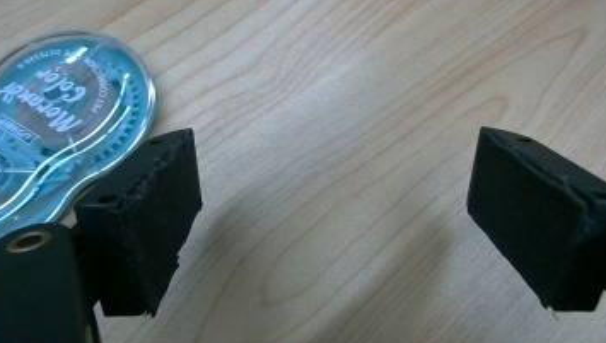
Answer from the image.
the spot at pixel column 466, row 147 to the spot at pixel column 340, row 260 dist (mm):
56
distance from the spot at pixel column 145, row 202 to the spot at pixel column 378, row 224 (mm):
66
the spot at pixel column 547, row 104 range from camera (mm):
126
